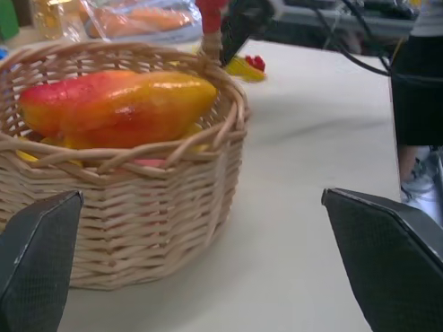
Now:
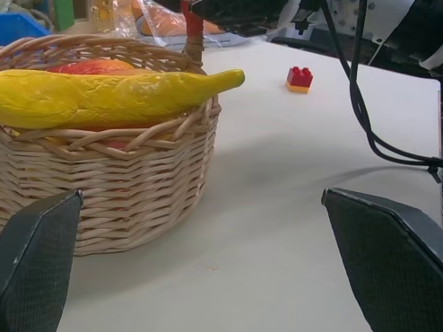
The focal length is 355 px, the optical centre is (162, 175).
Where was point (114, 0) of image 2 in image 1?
[59, 5]
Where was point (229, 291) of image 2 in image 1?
[200, 289]
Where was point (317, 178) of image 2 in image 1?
[280, 162]
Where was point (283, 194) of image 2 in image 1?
[248, 182]
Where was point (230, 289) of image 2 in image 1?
[201, 287]
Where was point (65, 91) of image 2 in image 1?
moved
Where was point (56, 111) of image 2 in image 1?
moved
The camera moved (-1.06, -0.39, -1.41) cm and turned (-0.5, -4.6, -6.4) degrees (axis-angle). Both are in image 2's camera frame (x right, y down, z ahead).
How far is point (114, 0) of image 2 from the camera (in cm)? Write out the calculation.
Same point in image 1: (59, 5)
Lens distortion: small
Without the rotation = (59, 5) rotated by (0.5, 4.6, 6.4) degrees = (108, -5)
Disparity in x = 108 - 114 = -6 px, too small to triangulate
Depth by eye ≈ 66.8 cm
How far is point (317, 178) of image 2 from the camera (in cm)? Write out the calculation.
Same point in image 1: (280, 162)
Lens distortion: small
Without the rotation = (280, 162) rotated by (0.5, 4.6, 6.4) degrees = (313, 174)
Disparity in x = 313 - 317 = -4 px, too small to triangulate
Depth by eye ≈ 36.0 cm
